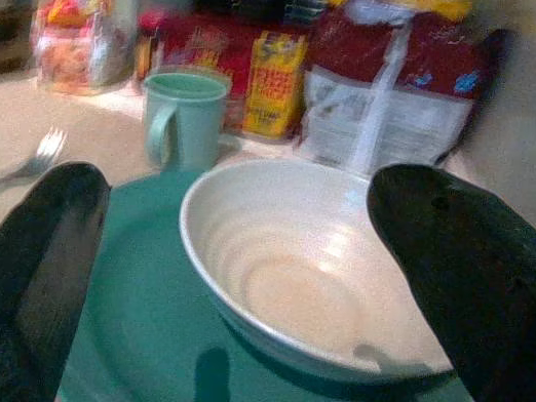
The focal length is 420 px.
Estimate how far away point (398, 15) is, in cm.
36.8
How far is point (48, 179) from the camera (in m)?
0.09
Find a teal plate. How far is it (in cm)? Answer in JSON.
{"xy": [153, 343], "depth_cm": 21.8}
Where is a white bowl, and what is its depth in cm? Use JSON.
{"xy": [302, 276], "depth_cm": 26.2}
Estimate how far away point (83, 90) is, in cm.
55.3
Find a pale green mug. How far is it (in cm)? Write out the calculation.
Location: (185, 104)
Edge pixels: (145, 121), (221, 121)
Size in pixels = 221 − 145 = 76 px
Physical size ≈ 6.9 cm
Depth = focal length × physical size / size in pixels = 420 × 6.9 / 76 = 38.1 cm
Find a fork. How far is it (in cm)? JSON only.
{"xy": [50, 146], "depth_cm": 41.6}
